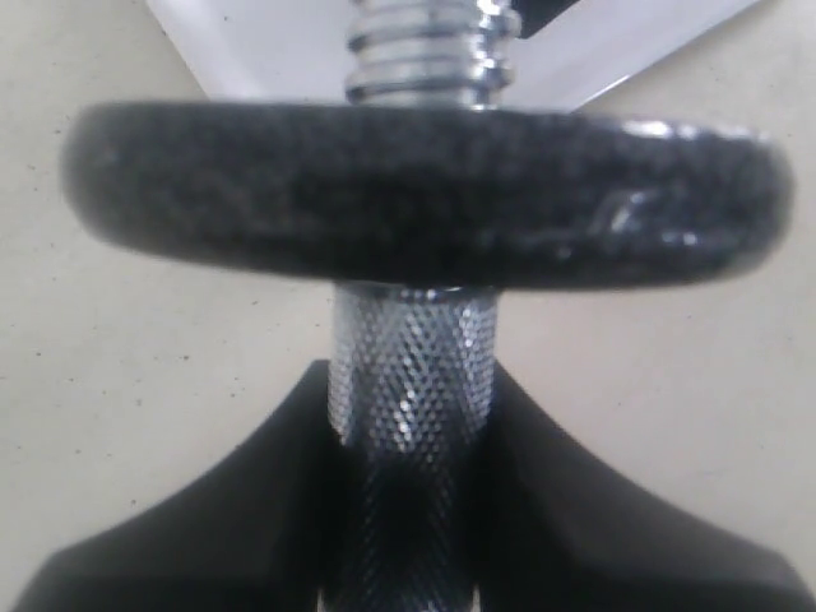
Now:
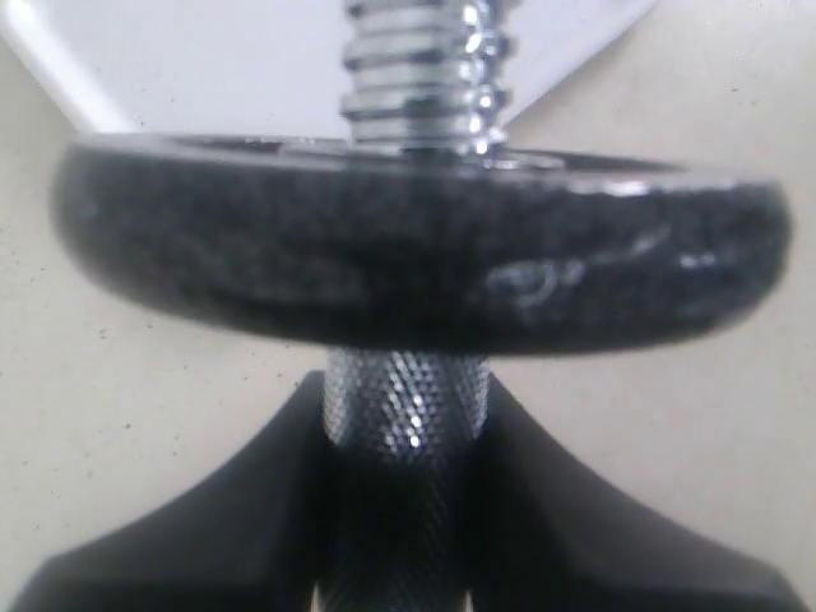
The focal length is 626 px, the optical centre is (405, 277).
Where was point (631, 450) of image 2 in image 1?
[728, 489]
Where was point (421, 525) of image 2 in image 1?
moved
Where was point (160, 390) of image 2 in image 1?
[216, 332]
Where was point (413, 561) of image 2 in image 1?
moved
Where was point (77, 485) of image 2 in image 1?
[114, 420]
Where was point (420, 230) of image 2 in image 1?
moved
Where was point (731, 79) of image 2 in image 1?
out of view
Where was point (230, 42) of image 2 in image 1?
out of view
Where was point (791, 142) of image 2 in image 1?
out of view
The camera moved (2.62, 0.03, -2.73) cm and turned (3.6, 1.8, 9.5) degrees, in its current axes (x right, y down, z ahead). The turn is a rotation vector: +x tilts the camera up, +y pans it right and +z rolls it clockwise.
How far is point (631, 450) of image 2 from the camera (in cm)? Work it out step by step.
Same point in image 1: (728, 489)
Lens distortion: small
With the camera's turn undone = (728, 489) rotated by (-3.6, -1.8, -9.5) degrees = (744, 474)
Parallax in x = 744 − 631 = 113 px
Pixels from centre = 744 − 405 = 339 px
Depth = (focal length × move right − pixels from centre × move ahead) ÷ parallax = (626 × 2.62 − 339 × (-2.73)) ÷ 113 = (1640.12 − (-925.47)) ÷ 113 = 2565.59 ÷ 113 = 22.7 cm
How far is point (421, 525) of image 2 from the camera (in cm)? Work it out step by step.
Same point in image 1: it moved, so can't triangulate
Estimated depth ≈ 9.6 cm
